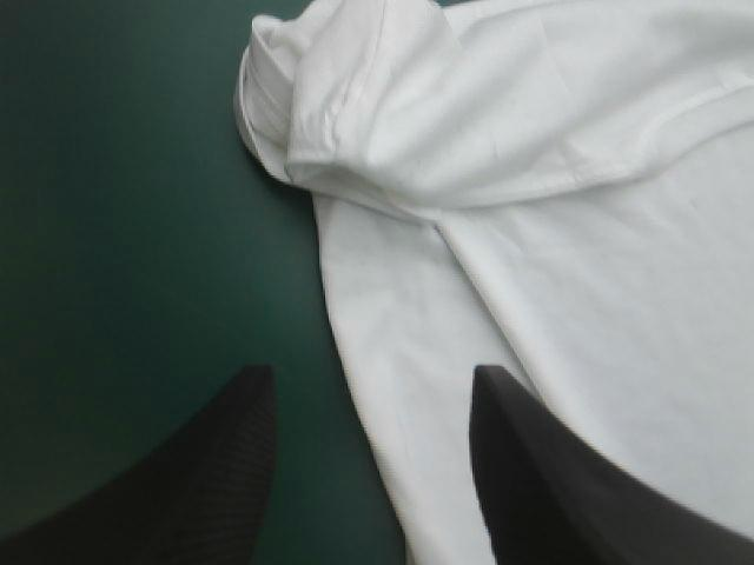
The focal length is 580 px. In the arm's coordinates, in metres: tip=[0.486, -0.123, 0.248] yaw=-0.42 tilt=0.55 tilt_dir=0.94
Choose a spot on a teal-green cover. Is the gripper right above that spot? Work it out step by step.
Teal-green cover: at (118, 236)
Going straight down, the gripper lands at: (334, 378)
Offset right in the picture ≈ -0.099 m
Offset up in the picture ≈ 0.070 m
Picture right, in the arm's axes = (cos(yaw), sin(yaw)) = (cos(-0.42), sin(-0.42)) = (0.913, -0.408)
Picture up, in the arm's axes = (-sin(yaw), cos(yaw)) = (0.408, 0.913)
Move = offset right · picture right + offset up · picture up = -0.099 · (0.913, -0.408) + 0.070 · (0.408, 0.913) = (-0.062, 0.104) m
New position = tip + move = (0.486, -0.123) + (-0.062, 0.104) = (0.424, -0.019) m
Length of the move = √((-0.062)² + 0.104²) = 0.121 m
Lined up (within 0.02 m)? 0.121 ≥ 0.02, so no
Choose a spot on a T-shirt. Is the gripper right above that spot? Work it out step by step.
T-shirt: at (567, 236)
Going straight down, the gripper lands at: (334, 378)
Offset right in the picture ≈ 0.123 m
Offset up in the picture ≈ 0.068 m
Picture right, in the arm's axes = (cos(yaw), sin(yaw)) = (cos(-0.42), sin(-0.42)) = (0.913, -0.408)
Picture up, in the arm's axes = (-sin(yaw), cos(yaw)) = (0.408, 0.913)
Move = offset right · picture right + offset up · picture up = 0.123 · (0.913, -0.408) + 0.068 · (0.408, 0.913) = (0.140, 0.012) m
New position = tip + move = (0.486, -0.123) + (0.140, 0.012) = (0.626, -0.111) m
Length of the move = √(0.140² + 0.012²) = 0.141 m
Lined up (within 0.02 m)? 0.141 ≥ 0.02, so no
